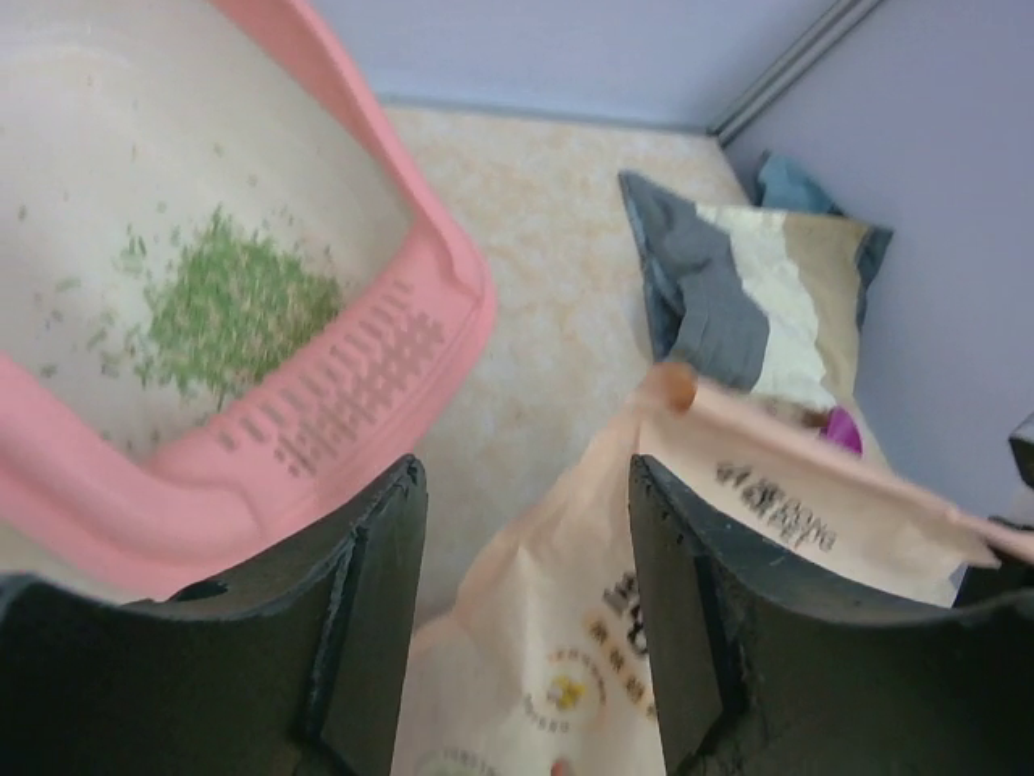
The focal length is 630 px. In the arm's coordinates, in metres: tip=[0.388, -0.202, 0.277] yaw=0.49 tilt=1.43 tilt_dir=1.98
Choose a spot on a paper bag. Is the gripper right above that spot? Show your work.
Paper bag: at (529, 679)
Spot straight below the gripper: (310, 635)
Offset right in the image ≈ 0.067 m
Offset up in the image ≈ -0.030 m
Image right, in the arm's axes = (cos(yaw), sin(yaw)) = (cos(0.49), sin(0.49)) = (0.882, 0.471)
Image up, in the arm's axes = (-sin(yaw), cos(yaw)) = (-0.471, 0.882)
Move = offset right × image right + offset up × image up = 0.067 × (0.882, 0.471) + (-0.030) × (-0.471, 0.882) = (0.073, 0.005) m
Goal = tip + move = (0.388, -0.202) + (0.073, 0.005) = (0.461, -0.197) m
Distance to move = √(0.073² + 0.005²) = 0.073 m
Lined up (within 0.02 m)? 0.073 ≥ 0.02, so no
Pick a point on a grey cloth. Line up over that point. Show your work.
Grey cloth: at (705, 322)
Spot straight below the gripper: (310, 635)
Offset right in the image ≈ 0.281 m
Offset up in the image ≈ 0.276 m
Image right, in the arm's axes = (cos(yaw), sin(yaw)) = (cos(0.49), sin(0.49)) = (0.882, 0.471)
Image up, in the arm's axes = (-sin(yaw), cos(yaw)) = (-0.471, 0.882)
Move = offset right × image right + offset up × image up = 0.281 × (0.882, 0.471) + 0.276 × (-0.471, 0.882) = (0.118, 0.376) m
Goal = tip + move = (0.388, -0.202) + (0.118, 0.376) = (0.506, 0.174) m
Distance to move = √(0.118² + 0.376²) = 0.394 m
Lined up already (within 0.02 m)? 0.394 ≥ 0.02, so no
